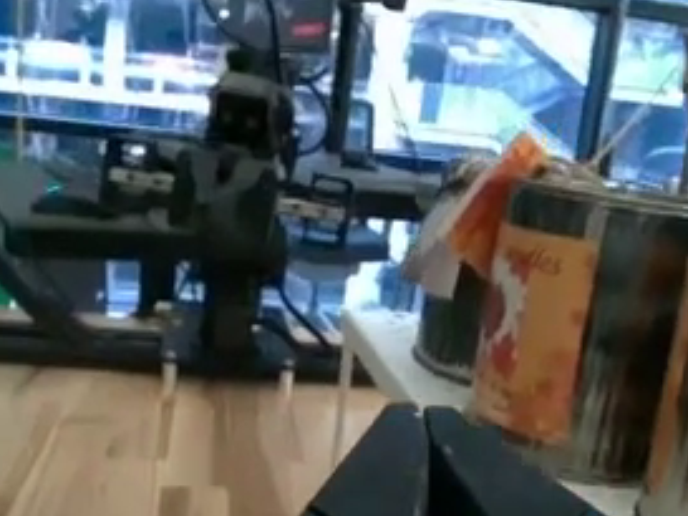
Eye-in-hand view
The front-to-back separation from the spot at (217, 469) back to the spot at (122, 26) is 114.0 inches.
From the camera's viewpoint, the closer of the spot at (578, 489) and the spot at (124, 117) is the spot at (578, 489).
The real-world distance between the spot at (124, 117) and the spot at (578, 489) is approximately 137.9 inches.
The spot at (137, 245) is at a depth of 25.1 inches.
Looking at the spot at (278, 210) and the spot at (344, 36), what sits nearer the lens is the spot at (278, 210).
